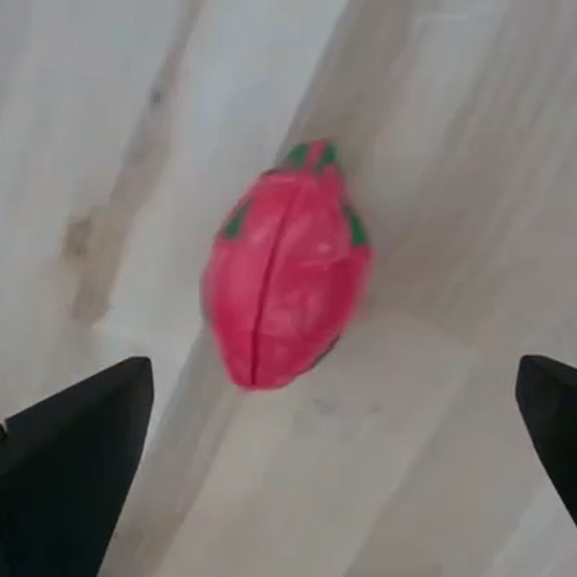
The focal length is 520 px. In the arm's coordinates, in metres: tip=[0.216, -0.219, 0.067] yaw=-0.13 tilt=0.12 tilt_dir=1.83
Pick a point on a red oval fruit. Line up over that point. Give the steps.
Red oval fruit: at (284, 278)
Spot straight below the gripper: (335, 331)
Gap right in the image ≈ -0.014 m
Gap up in the image ≈ 0.016 m
Image right, in the arm's axes = (cos(yaw), sin(yaw)) = (cos(-0.13), sin(-0.13)) = (0.992, -0.130)
Image up, in the arm's axes = (-sin(yaw), cos(yaw)) = (0.130, 0.992)
Move = gap right × image right + gap up × image up = -0.014 × (0.992, -0.130) + 0.016 × (0.130, 0.992) = (-0.012, 0.018) m
Goal = tip + move = (0.216, -0.219) + (-0.012, 0.018) = (0.204, -0.201) m
Length of the move = √((-0.012)² + 0.018²) = 0.022 m
Lined up before moving (within 0.02 m)? 0.022 ≥ 0.02, so no
